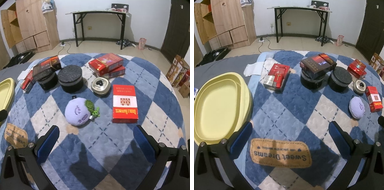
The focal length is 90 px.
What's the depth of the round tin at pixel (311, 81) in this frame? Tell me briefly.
Looks like 9.1 in.
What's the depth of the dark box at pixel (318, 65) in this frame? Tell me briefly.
Looks like 8.4 in.
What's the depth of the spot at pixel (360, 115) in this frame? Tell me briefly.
Looks like 7.1 in.
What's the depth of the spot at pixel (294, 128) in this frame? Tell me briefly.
Looks like 8.0 in.
